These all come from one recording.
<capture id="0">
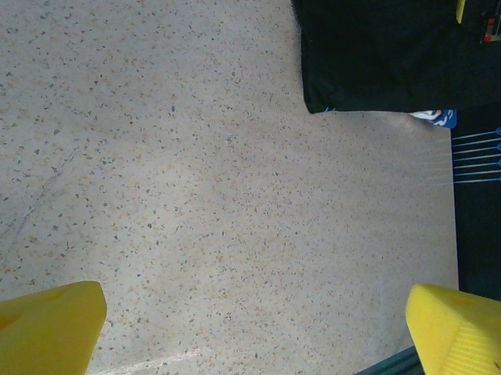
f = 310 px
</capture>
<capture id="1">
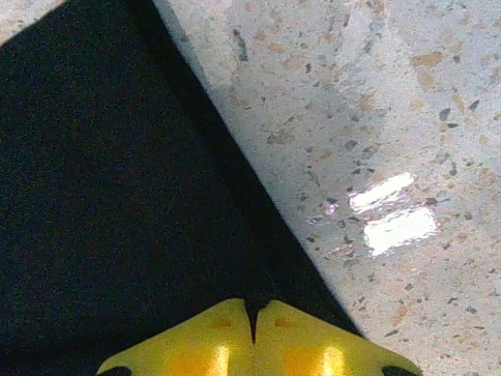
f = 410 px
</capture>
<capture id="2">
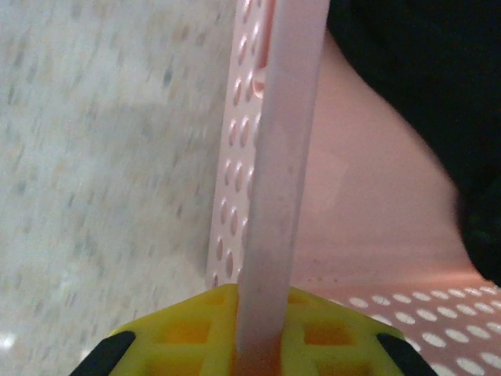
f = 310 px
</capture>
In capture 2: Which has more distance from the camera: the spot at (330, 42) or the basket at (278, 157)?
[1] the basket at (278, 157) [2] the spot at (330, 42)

[2]

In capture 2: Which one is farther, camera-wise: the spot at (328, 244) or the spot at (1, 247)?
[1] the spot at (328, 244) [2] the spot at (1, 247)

[1]

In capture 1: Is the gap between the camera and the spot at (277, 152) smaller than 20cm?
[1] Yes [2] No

[1]

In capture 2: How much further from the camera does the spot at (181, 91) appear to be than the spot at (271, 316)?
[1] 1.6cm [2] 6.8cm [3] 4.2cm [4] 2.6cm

[2]

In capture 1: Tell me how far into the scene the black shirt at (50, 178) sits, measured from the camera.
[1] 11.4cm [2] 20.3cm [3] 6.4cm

[1]

